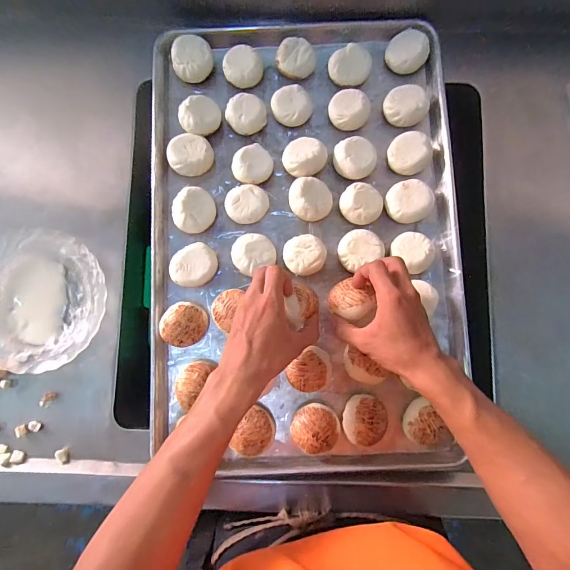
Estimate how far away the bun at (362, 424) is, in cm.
44.9
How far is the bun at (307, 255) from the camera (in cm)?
47.4
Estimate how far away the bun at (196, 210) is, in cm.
47.5
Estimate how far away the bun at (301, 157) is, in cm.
49.0
